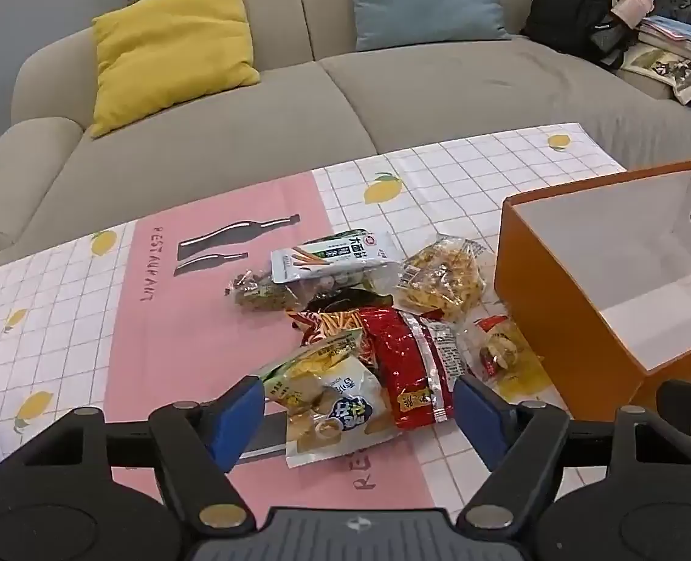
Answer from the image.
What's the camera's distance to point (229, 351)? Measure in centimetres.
45.8 cm
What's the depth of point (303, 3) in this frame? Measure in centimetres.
115.8 cm
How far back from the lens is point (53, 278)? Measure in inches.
23.6 in
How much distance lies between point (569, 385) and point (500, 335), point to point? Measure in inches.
3.2 in
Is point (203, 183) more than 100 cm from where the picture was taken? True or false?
false
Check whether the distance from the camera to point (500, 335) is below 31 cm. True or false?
false
